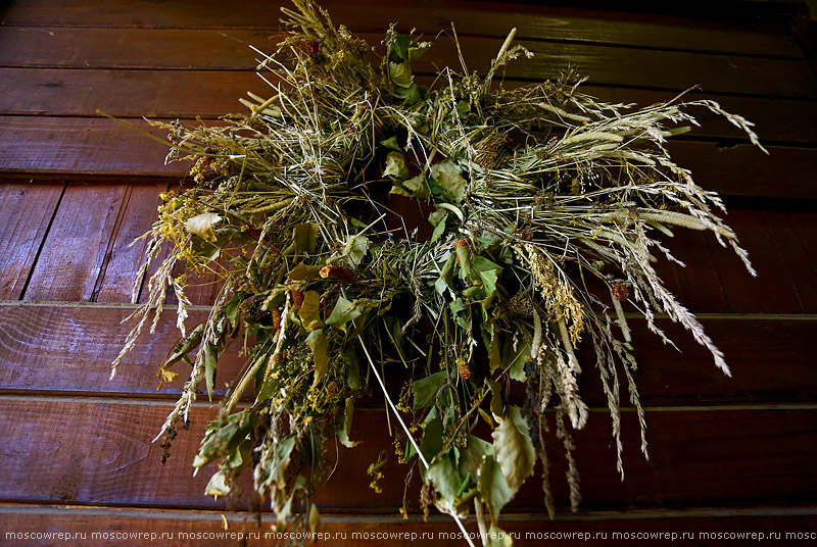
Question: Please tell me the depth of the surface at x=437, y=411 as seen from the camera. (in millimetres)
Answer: 575 mm

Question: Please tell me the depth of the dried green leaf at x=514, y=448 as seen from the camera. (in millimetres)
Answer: 478 mm

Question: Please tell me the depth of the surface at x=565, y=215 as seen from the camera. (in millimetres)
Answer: 617 mm

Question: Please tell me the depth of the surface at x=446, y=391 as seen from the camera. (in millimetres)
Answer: 583 mm

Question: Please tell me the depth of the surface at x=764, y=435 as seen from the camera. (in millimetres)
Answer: 699 mm

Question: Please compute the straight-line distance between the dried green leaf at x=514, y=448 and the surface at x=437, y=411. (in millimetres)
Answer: 115 mm

